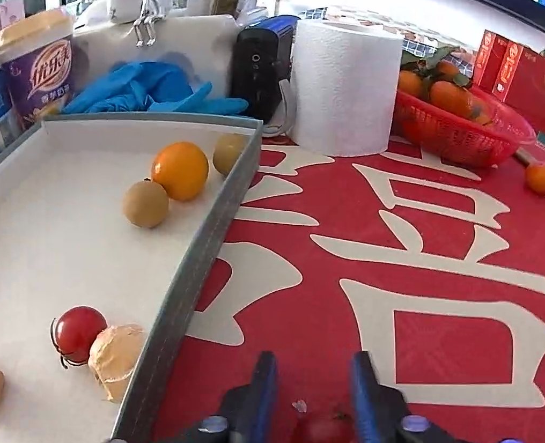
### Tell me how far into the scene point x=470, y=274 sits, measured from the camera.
16.4 cm.

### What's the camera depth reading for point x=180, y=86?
25.5 cm.

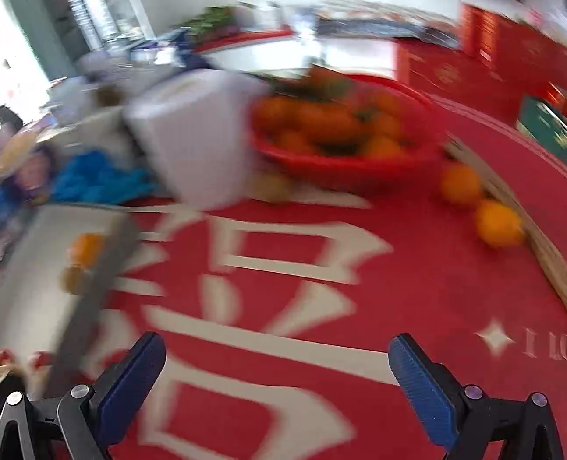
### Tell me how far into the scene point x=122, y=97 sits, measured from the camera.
22.3 cm.

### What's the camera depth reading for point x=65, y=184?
24.3 cm.

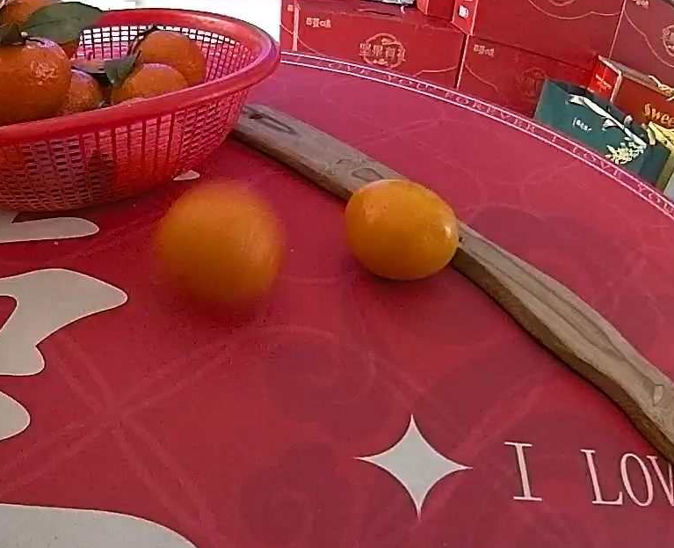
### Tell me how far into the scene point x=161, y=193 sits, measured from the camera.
20.8 cm.

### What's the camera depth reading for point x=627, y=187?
30.9 cm.

